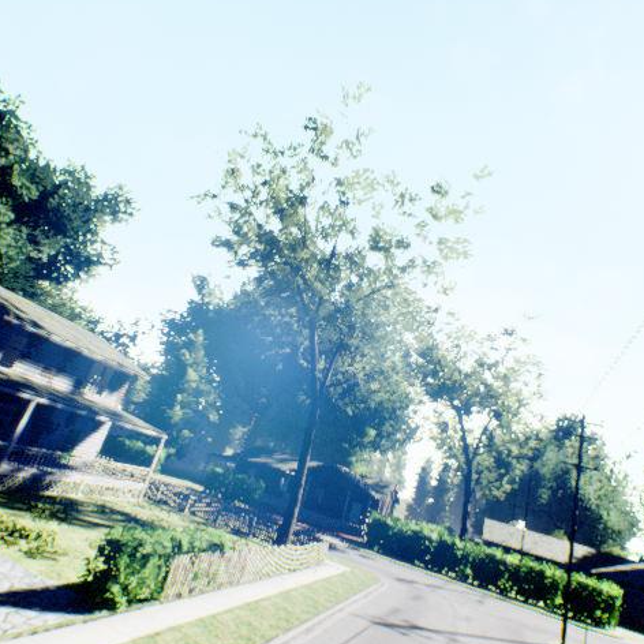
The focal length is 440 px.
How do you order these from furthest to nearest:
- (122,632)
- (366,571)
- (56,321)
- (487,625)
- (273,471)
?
(273,471)
(56,321)
(366,571)
(487,625)
(122,632)

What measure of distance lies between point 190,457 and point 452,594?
6044 centimetres

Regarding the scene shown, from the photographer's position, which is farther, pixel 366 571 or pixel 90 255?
pixel 90 255

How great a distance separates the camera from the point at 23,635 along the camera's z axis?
853 cm

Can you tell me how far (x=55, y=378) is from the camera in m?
27.7

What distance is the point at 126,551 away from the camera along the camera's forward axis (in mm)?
10966

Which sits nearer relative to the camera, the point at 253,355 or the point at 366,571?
the point at 366,571

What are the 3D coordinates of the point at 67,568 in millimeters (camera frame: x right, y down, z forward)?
(-7516, 7335, 13040)

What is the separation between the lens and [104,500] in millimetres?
25597

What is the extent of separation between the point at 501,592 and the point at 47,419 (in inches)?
1412

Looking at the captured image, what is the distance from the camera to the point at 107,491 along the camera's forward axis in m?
28.8

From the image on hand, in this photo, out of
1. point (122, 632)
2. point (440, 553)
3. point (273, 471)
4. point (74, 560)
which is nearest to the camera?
point (122, 632)

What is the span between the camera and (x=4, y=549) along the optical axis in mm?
13153

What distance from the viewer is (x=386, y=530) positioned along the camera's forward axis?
3907cm

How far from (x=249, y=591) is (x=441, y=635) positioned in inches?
324

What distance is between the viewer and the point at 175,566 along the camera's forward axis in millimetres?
13067

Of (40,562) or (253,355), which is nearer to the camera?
(40,562)

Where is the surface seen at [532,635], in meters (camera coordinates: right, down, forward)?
(11.05, 16.43, 22.05)

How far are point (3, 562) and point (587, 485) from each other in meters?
84.4

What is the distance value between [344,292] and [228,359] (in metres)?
54.8

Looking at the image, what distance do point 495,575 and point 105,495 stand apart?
100.0ft

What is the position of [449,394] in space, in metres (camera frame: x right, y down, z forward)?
(14.90, 8.61, 50.02)

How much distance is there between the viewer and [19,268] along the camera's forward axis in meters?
37.2
